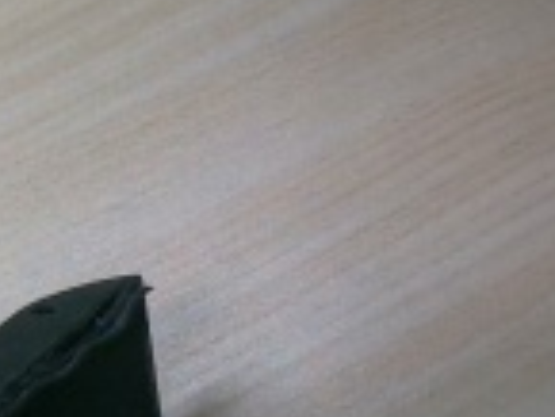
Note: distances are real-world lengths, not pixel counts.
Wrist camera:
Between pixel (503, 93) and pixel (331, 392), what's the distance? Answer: I'd say 2.1 inches.
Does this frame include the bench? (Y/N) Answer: Y
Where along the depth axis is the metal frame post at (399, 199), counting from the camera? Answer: This photo doesn't show any metal frame post.
